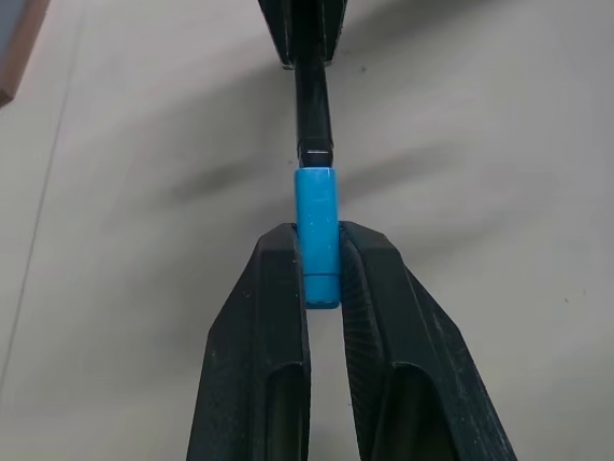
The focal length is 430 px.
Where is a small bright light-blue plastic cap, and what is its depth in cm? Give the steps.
Position in the image: (317, 233)
Endpoints: (315, 167), (320, 308)
Apparent size = √((320 - 315)² + (308 - 167)²) = 141 px
True size ≈ 3.2 cm
Distance from the camera = focal length · true size / apparent size = 430 · 3.2 / 141 = 9.8 cm
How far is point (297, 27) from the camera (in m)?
0.115
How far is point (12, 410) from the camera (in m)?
0.189
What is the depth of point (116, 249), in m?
0.219
